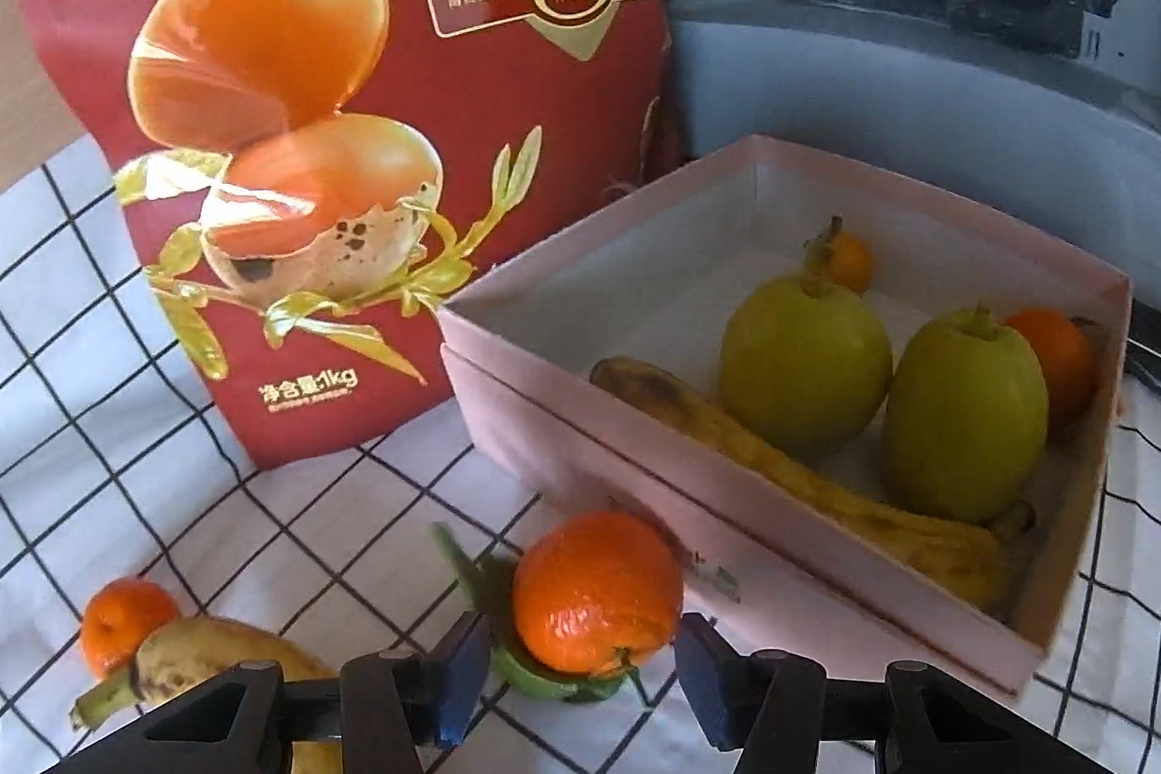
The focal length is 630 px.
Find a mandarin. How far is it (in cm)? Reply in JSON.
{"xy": [599, 584], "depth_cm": 14.8}
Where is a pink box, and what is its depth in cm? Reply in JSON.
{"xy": [647, 280], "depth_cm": 25.6}
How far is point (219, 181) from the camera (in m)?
0.164
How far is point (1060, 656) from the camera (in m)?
0.151
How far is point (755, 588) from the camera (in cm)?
15.3
